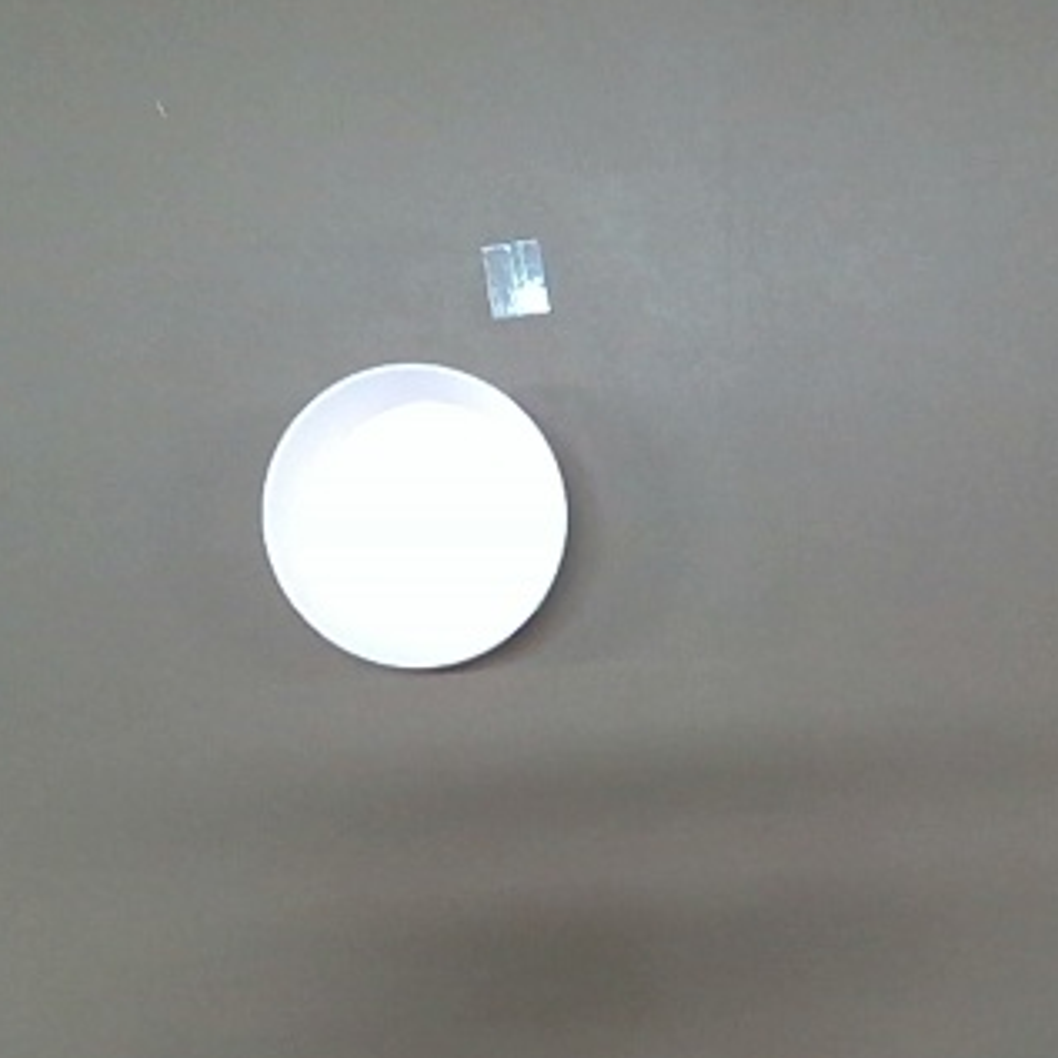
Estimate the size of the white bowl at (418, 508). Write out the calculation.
Actual size ≈ 12.2 cm
Edge pixels: (415, 365), (415, 665)
Size in the image = 665 − 365 = 300 px
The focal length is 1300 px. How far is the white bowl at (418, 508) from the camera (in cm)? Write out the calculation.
Distance from the camera = focal length × actual size / size in the image = 1300 × 12.2 / 300 = 52.9 cm
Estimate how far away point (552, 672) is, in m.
0.560
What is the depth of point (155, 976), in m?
0.574
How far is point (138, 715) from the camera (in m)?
0.561
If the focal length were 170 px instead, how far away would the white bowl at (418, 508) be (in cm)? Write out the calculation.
Distance from the camera = focal length × actual size / size in the image = 170 × 12.2 / 300 = 6.9 cm
